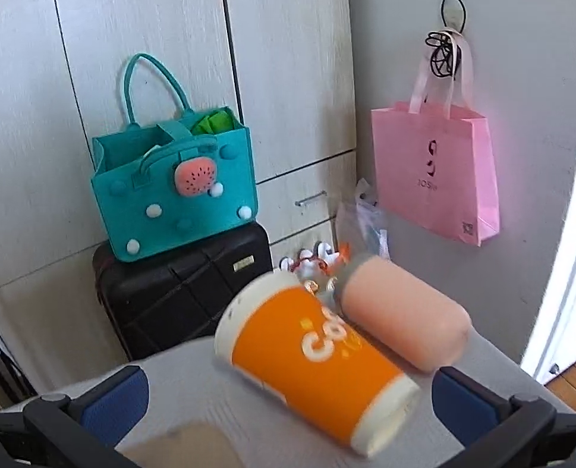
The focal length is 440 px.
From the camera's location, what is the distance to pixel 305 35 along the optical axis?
3.303 ft

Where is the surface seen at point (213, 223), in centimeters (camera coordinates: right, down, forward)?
(-14.2, -2.1, 83.8)

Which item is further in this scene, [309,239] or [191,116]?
[309,239]

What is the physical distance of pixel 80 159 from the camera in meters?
0.826

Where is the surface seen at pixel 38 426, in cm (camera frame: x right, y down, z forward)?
(-5.1, 3.9, 7.4)

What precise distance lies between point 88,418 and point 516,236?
901 mm

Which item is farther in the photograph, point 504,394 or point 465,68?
point 465,68

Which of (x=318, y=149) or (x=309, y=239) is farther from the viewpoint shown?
(x=309, y=239)

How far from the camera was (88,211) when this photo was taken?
87.6cm

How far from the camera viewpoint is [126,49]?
31.08 inches

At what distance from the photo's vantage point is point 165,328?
32.65 inches

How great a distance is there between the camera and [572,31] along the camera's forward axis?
0.566 m

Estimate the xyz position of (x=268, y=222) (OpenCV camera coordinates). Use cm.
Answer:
(-5.0, -3.0, 116.9)

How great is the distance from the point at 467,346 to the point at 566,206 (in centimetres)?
51.9

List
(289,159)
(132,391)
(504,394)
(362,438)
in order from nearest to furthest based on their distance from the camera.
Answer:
(132,391), (362,438), (504,394), (289,159)

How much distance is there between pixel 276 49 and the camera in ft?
3.214

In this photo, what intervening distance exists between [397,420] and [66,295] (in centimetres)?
86.2

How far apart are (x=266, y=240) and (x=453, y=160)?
0.413 metres

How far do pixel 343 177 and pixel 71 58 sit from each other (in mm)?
795

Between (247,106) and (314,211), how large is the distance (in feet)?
1.260

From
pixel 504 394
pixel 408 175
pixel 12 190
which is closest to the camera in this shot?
pixel 504 394

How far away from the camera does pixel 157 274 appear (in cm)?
79.2

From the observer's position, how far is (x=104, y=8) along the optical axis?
73.0 cm
